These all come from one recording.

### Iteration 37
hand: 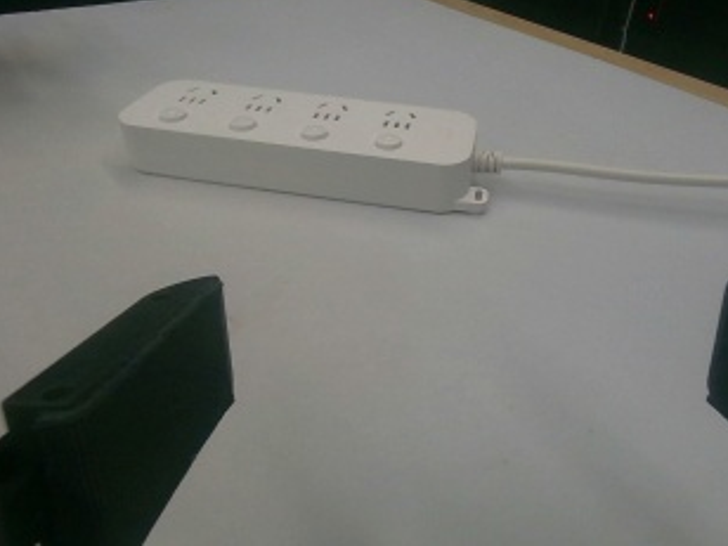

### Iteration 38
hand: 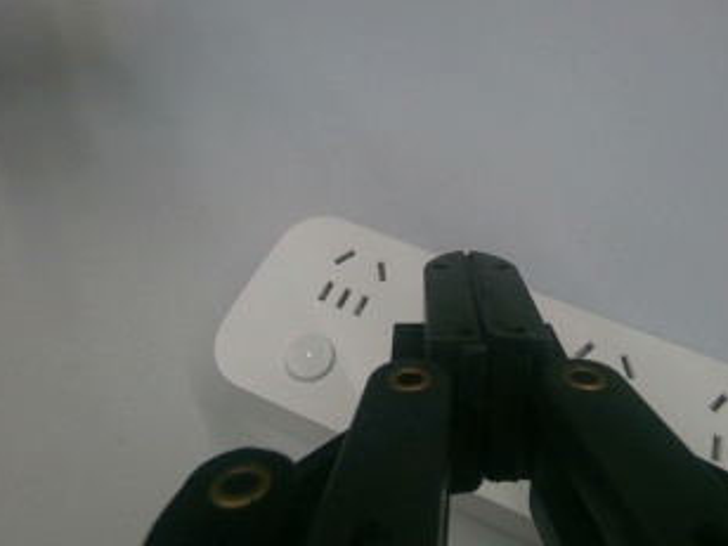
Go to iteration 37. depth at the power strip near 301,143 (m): 0.279
